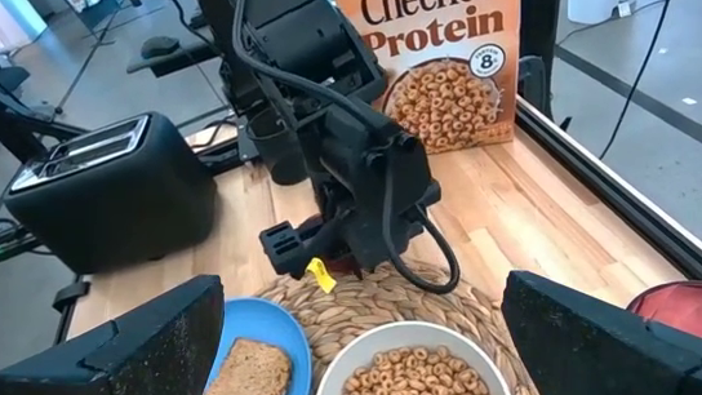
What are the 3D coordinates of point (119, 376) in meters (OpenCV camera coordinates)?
(-0.034, 0.026, 0.058)

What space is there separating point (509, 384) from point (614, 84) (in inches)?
81.87

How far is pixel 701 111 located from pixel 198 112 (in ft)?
8.51

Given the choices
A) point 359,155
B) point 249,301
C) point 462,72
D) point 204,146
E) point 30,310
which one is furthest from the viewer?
point 30,310

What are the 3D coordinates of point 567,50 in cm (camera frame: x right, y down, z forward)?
(116.1, -78.7, 232.6)

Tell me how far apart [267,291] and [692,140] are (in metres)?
1.83

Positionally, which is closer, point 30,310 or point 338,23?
point 338,23

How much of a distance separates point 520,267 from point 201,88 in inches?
116.36

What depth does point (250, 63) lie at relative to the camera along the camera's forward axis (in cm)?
28.8

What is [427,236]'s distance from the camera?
1.738 ft

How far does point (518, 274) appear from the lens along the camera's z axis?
104 millimetres

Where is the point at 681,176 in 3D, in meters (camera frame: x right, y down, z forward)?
(1.174, -0.074, 1.540)

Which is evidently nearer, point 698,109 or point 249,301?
point 249,301

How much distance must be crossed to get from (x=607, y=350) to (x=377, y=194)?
0.22m

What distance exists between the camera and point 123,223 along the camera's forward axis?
0.57m

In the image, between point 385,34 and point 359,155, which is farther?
point 385,34

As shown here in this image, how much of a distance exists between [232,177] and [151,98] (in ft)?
9.10

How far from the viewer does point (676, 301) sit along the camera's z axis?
26.2 cm

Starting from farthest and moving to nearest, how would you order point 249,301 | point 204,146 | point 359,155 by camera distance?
point 204,146, point 249,301, point 359,155

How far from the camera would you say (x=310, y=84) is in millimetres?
288

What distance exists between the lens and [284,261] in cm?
37.2

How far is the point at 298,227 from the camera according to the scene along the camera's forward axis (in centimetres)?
40.3

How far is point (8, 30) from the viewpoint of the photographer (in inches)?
167.82
